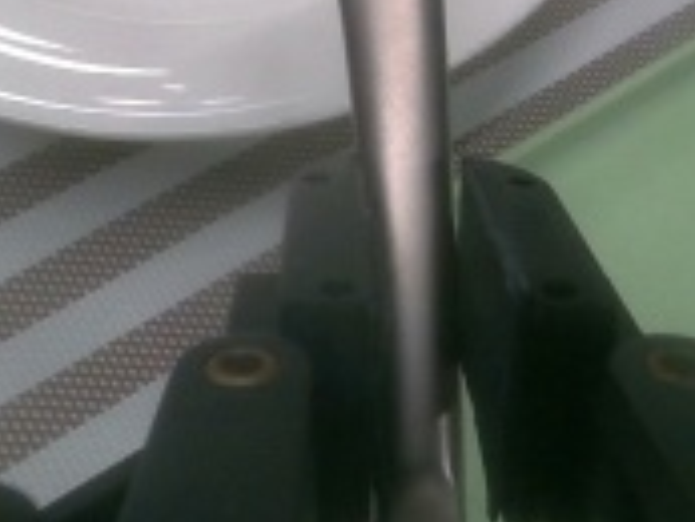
Which is more close to camera, pixel [455, 234] or pixel [588, 158]? -> pixel [455, 234]
Which sits in front relative to the camera, pixel [166, 258] or pixel [339, 411]? -> pixel [339, 411]
Assess if the metal utensil @ [387, 38] is at a larger distance from the camera than pixel [339, 122]. -> no
Need depth of pixel [528, 447] from the camera. I need it in cm. -> approximately 7.9 cm
